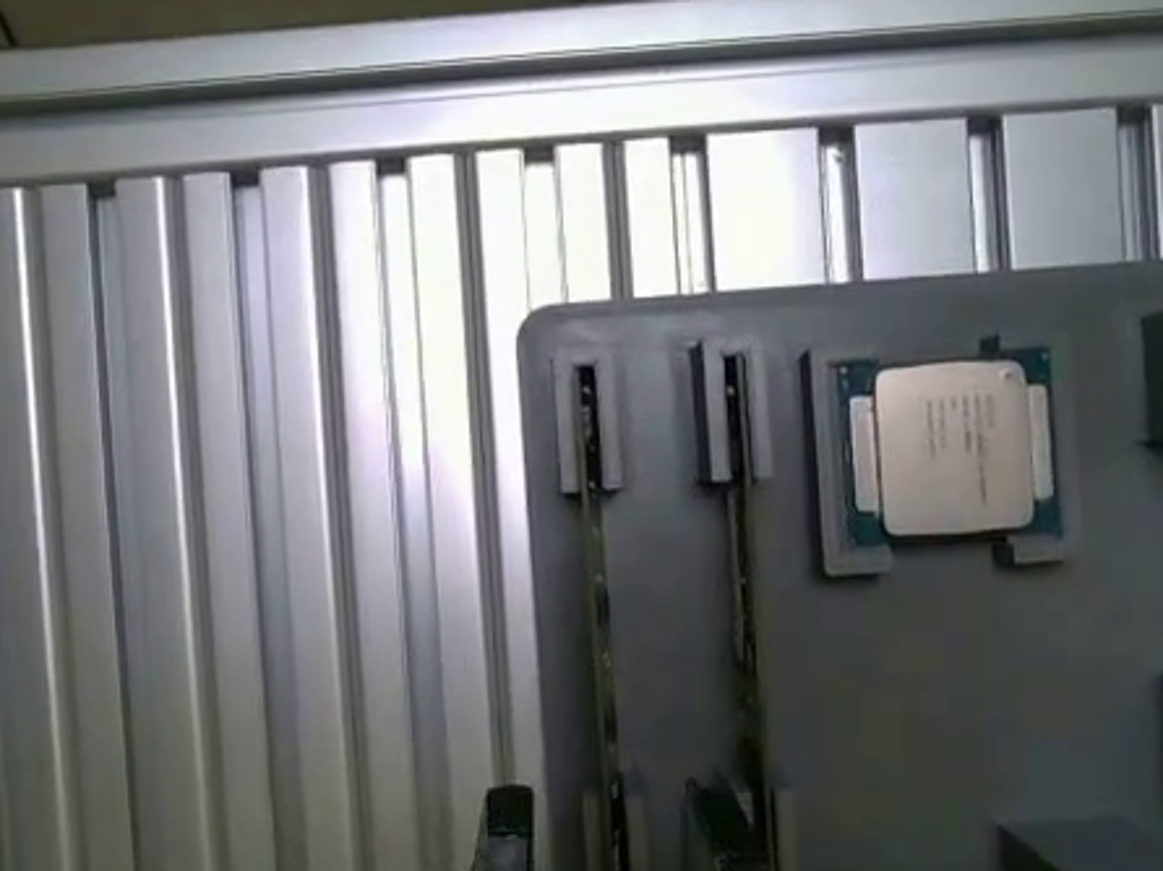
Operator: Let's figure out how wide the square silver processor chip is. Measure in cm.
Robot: 3.8
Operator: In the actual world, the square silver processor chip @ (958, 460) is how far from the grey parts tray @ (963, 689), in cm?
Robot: 6.1
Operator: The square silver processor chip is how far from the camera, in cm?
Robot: 25.2
